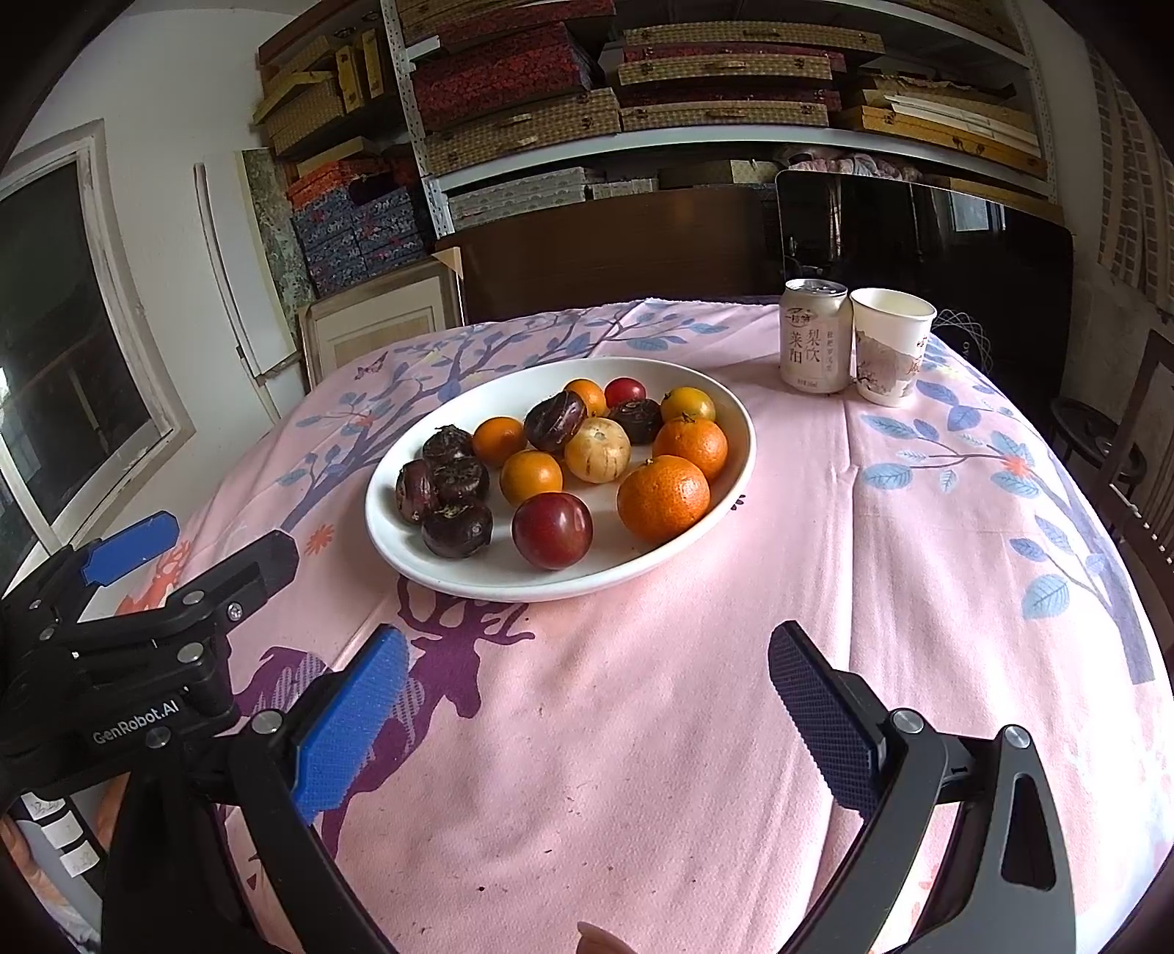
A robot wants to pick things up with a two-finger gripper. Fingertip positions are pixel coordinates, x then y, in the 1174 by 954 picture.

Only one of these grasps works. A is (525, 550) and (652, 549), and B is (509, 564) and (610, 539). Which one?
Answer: B

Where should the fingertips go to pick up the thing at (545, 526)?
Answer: [[499, 547], [619, 553]]

